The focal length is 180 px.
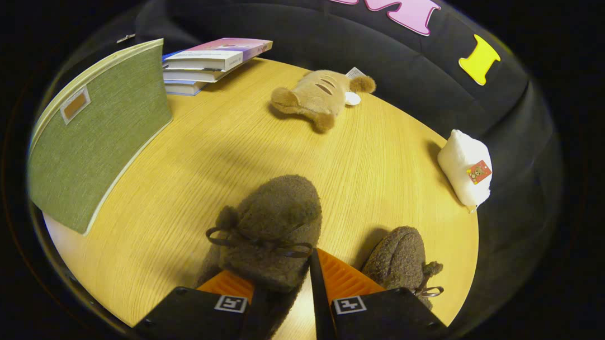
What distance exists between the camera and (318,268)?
0.347ft

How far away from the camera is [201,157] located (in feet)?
0.734

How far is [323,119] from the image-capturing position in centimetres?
28.1

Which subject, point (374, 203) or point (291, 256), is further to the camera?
point (374, 203)

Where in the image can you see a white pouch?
(466,175)

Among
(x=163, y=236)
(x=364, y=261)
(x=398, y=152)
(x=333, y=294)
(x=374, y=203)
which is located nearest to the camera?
(x=333, y=294)

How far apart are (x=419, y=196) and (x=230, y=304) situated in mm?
324

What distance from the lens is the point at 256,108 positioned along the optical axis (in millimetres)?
308

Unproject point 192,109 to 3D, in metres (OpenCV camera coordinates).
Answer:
(-0.202, -0.132, 0.278)

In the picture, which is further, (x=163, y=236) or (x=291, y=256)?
(x=163, y=236)

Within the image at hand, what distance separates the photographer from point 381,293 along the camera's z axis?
0.063 m

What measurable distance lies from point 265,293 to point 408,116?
56.3 centimetres

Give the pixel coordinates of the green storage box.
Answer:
(96, 138)

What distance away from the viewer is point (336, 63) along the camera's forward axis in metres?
0.478

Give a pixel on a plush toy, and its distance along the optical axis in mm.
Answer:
(317, 97), 273 mm

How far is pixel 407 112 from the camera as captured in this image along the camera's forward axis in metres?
0.531

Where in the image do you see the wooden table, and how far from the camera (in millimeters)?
(214, 156), 228 millimeters

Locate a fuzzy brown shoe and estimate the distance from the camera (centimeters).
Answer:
(270, 231), 11.3 centimeters

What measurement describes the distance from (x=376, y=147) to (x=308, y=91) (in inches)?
6.47

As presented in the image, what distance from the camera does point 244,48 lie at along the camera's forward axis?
281mm

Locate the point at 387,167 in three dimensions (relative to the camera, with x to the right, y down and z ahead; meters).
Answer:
(0.146, -0.007, 0.292)

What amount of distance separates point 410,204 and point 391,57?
484 millimetres
